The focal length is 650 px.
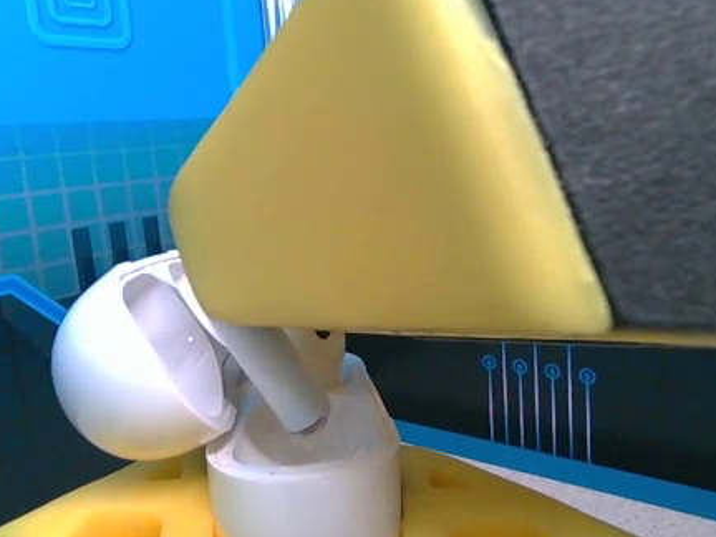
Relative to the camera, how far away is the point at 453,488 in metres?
0.08

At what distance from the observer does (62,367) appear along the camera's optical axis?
60mm

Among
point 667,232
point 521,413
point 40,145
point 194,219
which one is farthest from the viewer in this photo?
point 521,413

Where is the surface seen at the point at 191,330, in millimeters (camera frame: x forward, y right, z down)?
(74, -19, 7)

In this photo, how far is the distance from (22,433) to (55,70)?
353 millimetres

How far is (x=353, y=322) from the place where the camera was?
5.0 centimetres

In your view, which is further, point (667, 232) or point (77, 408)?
point (77, 408)

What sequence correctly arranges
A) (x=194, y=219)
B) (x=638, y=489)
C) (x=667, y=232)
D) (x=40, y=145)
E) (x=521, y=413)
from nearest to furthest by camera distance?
1. (x=667, y=232)
2. (x=194, y=219)
3. (x=40, y=145)
4. (x=638, y=489)
5. (x=521, y=413)

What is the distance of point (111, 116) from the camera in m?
0.66

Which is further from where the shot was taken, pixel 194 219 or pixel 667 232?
pixel 194 219

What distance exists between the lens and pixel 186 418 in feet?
0.20

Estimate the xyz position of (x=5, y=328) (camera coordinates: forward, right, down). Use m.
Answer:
(0.575, -0.328, 0.057)

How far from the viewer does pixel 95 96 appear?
0.64 meters

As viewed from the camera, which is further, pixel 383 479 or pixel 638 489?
pixel 638 489

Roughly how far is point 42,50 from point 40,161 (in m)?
0.11

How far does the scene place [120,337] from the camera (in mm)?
59

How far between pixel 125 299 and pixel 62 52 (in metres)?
0.65

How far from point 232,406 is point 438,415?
0.78 meters

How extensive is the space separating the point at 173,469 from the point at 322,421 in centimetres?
2.0

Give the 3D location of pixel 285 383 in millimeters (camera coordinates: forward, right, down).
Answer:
(67, -8, 12)

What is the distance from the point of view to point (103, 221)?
0.65 m

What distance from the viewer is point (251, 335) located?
0.216 feet

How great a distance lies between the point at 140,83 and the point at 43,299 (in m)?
0.25
